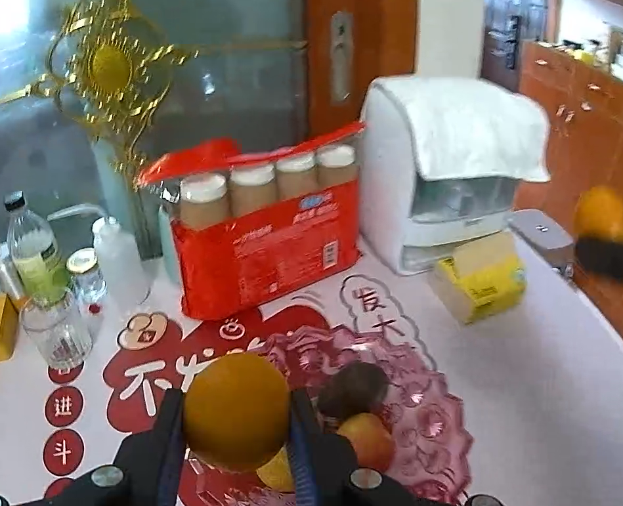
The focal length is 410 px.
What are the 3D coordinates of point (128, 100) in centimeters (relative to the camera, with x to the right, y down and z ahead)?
(-25.2, -22.9, 51.2)

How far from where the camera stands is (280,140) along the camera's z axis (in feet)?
2.17

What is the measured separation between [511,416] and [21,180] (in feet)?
2.56

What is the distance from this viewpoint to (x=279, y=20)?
54.2 centimetres

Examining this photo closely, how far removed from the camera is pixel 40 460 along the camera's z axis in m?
0.34

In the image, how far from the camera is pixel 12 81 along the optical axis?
1.386 feet

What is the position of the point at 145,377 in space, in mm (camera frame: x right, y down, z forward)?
(-204, 155, 455)

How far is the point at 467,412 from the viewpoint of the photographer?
449 millimetres

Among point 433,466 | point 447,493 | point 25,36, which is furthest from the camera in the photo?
point 25,36

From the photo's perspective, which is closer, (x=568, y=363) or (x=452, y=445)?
(x=452, y=445)

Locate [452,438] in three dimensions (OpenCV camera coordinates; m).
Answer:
(0.150, 0.178, 0.360)

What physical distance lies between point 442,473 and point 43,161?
0.67 m

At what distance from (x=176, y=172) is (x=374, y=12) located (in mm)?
403

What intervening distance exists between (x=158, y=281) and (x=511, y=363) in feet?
1.79

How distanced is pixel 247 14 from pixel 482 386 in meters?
0.61

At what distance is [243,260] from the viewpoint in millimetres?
505

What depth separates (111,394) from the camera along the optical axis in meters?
0.43

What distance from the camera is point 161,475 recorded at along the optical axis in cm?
7.0

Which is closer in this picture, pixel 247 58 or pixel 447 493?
pixel 447 493

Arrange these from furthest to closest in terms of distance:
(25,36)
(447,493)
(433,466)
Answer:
(25,36) > (433,466) > (447,493)

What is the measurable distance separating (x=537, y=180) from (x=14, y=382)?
2.760 ft

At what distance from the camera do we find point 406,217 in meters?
0.56

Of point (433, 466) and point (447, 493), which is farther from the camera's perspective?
point (433, 466)
